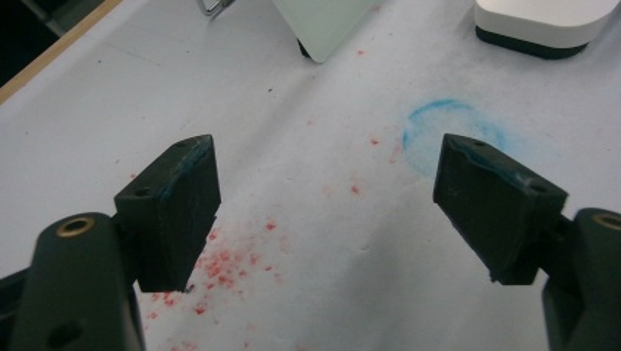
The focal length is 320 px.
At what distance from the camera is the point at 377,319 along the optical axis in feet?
0.418

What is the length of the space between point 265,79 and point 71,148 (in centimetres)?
16.4

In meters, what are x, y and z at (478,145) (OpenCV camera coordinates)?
(0.052, -0.009, 0.098)

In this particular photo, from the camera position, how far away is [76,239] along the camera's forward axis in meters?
0.067

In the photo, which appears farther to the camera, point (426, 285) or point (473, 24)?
point (473, 24)

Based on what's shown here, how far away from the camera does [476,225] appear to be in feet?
0.302

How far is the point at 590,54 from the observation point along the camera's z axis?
0.158m

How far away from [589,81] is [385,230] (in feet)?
0.399

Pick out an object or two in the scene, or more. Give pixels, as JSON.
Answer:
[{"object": "blue chalky ring", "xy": [432, 106]}]

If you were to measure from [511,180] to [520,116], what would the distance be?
0.309ft

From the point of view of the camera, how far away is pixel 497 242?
0.084 m

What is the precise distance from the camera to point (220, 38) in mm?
263

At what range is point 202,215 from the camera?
98 millimetres

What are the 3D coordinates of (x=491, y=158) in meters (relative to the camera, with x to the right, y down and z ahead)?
(0.051, -0.005, 0.089)

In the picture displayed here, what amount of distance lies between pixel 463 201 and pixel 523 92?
99 millimetres

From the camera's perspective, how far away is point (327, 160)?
0.173m

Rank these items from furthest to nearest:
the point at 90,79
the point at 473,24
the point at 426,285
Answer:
the point at 90,79 → the point at 473,24 → the point at 426,285

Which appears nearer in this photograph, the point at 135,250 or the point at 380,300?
the point at 135,250
